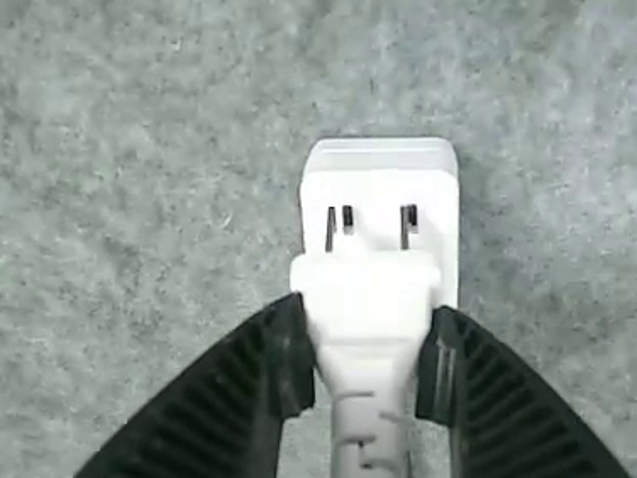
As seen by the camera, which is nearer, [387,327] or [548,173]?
[387,327]

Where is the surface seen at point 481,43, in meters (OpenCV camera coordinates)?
(0.032, -0.038, 0.145)

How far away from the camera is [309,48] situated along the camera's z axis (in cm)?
15.1

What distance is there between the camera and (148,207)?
0.172 m

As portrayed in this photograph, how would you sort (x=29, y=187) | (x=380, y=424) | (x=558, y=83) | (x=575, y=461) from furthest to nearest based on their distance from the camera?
1. (x=29, y=187)
2. (x=558, y=83)
3. (x=380, y=424)
4. (x=575, y=461)

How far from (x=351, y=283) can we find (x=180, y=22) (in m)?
0.064

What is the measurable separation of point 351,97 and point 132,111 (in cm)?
4.5

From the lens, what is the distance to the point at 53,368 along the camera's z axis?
7.73 inches

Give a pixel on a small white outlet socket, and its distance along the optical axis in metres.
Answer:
[378,178], 0.135 metres

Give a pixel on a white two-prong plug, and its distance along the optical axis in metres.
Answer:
[366, 311], 0.125 metres

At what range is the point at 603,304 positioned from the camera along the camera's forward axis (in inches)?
6.69

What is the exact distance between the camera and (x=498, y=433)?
9.9 centimetres

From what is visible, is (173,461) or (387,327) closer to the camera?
(173,461)

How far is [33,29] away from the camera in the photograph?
0.156 metres

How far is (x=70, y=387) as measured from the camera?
0.198 m

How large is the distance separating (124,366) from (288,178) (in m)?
0.066

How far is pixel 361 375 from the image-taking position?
0.122 meters

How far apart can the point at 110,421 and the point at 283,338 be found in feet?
0.332

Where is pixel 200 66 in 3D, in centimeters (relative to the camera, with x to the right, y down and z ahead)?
(-2.3, -3.4, 15.5)
